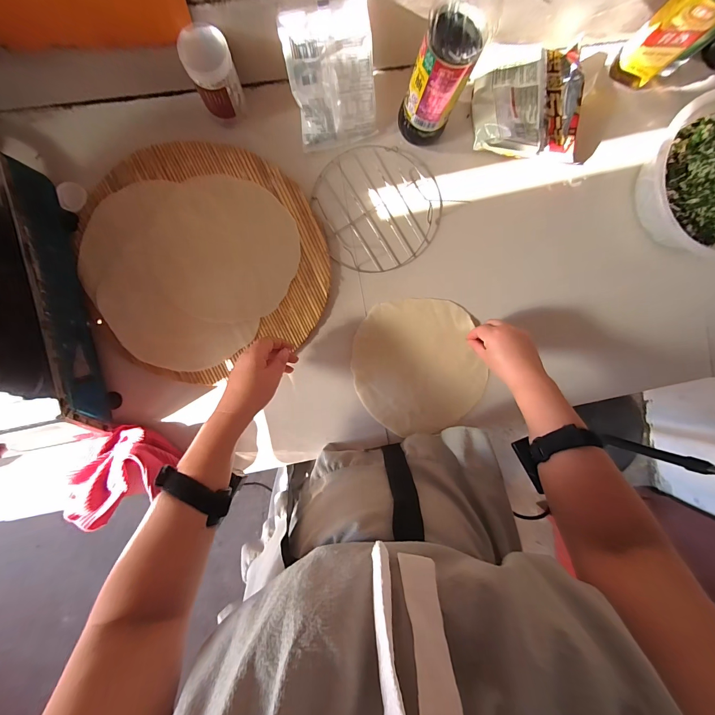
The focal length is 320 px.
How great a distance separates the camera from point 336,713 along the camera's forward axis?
150 millimetres

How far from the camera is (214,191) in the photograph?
0.471 metres

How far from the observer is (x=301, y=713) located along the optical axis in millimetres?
149

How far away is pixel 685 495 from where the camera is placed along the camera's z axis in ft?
4.098

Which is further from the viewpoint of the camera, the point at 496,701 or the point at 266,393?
the point at 266,393

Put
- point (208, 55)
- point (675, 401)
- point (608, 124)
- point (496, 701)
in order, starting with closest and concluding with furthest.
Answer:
point (496, 701) < point (208, 55) < point (608, 124) < point (675, 401)

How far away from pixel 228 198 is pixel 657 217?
628 mm

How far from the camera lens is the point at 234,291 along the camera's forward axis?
1.587 ft

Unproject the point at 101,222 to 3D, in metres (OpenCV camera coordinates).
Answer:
(-0.364, -0.193, 0.458)

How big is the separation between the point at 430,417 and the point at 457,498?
0.489 feet

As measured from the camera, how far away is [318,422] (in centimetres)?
52.3

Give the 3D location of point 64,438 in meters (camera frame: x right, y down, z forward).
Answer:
(-0.463, 0.128, 0.508)

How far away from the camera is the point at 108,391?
19.24 inches

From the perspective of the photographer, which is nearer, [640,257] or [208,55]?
[208,55]

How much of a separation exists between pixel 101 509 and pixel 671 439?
68.28 inches

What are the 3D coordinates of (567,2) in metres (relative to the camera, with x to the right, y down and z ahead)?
(0.289, -0.490, 0.444)

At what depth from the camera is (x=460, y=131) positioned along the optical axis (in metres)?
0.510

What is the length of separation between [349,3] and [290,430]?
0.561 meters

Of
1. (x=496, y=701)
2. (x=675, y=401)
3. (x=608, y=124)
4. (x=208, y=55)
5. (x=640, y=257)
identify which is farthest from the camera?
(x=675, y=401)

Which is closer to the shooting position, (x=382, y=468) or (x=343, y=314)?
(x=382, y=468)

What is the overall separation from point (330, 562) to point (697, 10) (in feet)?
2.490

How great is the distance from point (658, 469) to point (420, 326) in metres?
1.453

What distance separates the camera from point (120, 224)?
1.508 feet
